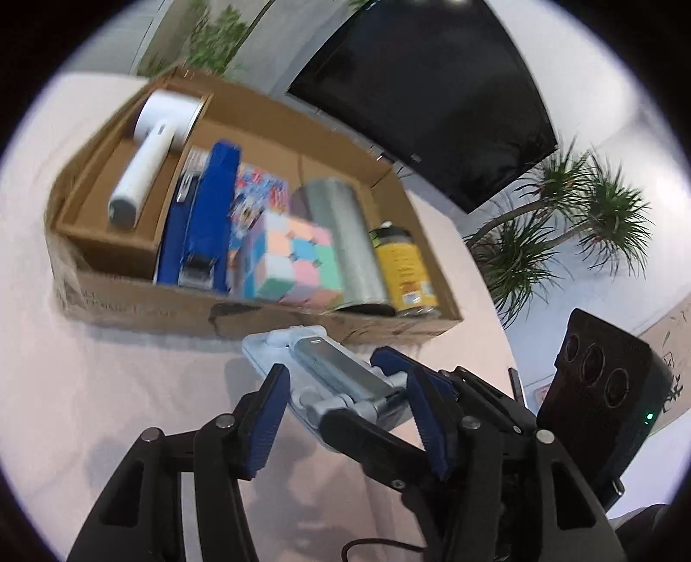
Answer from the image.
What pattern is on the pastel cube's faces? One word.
Grid
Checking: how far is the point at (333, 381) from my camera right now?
127 mm.
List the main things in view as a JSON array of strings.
["cardboard box", "white handled tool", "blue stapler-like object", "pastel puzzle cube", "silver cylinder", "yellow container", "pale grey object", "black robot gripper", "black screen", "green plants"]
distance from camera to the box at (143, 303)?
128 mm.
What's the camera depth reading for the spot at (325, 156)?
438 mm.
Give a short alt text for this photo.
A black robot gripper reaches toward a pale object in front of a cardboard box of assorted items.
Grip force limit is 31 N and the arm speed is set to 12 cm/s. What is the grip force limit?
The grip force limit is 31 N.
